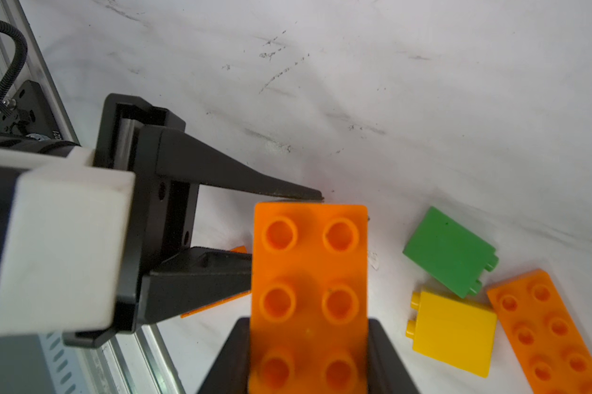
**Question:** Which word, right or left, makes 'the green brick at 445,248 is not to the ___ of the gripper' false from the camera's view?
1) right
2) left
**Answer:** 1

**Question:** With y measured upward from the image's bottom edge, is the y of the yellow brick at 451,330 less than the y of the green brick at 445,248?
1) no
2) yes
**Answer:** 2

**Question:** If this were one lens of a stereo pair, which would show the smaller disparity between left and right images: the orange brick at 309,277 or the green brick at 445,248?
1) the green brick
2) the orange brick
**Answer:** 1

**Question:** Which direction, left or right, is a sideways-moving arm going if it passes over the orange brick at 309,277 before the green brick at 445,248?
1) left
2) right
**Answer:** 2

**Question:** Would a camera move just long enough to touch the green brick at 445,248 be too short to touch the orange brick at 309,277?
1) yes
2) no
**Answer:** 2

**Question:** Viewing this photo upside down, on which side of the orange brick at 309,277 does the yellow brick at 451,330 appear: left or right?
1) left
2) right
**Answer:** 1

